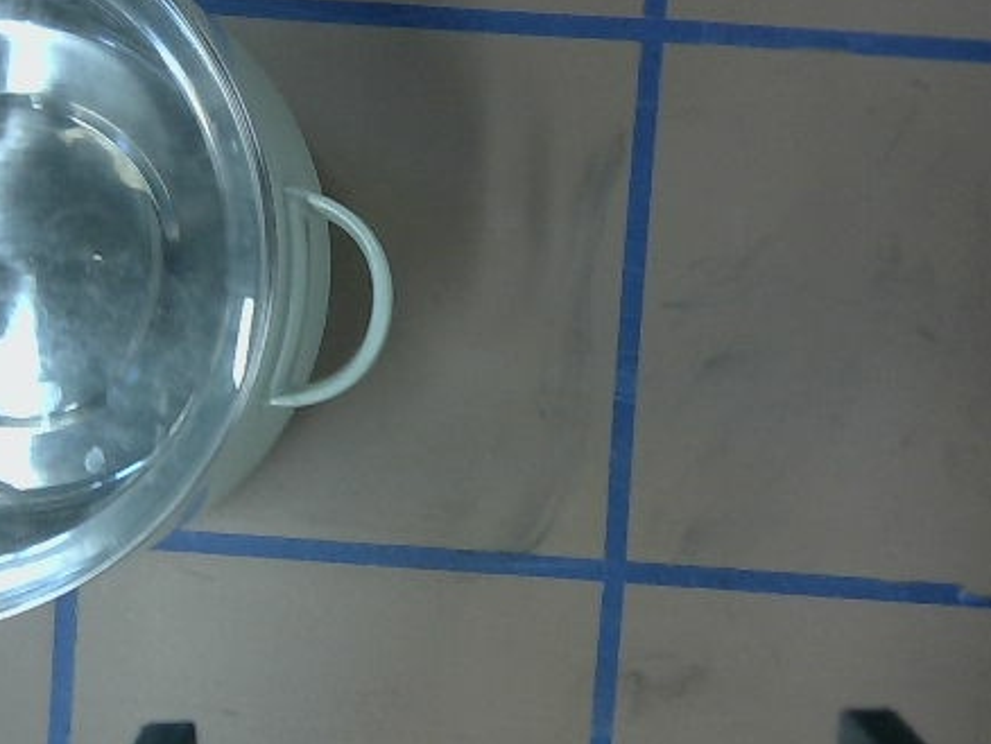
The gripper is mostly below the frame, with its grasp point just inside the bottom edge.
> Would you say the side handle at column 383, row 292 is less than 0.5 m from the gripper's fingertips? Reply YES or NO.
YES
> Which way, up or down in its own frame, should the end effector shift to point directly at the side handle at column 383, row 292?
up
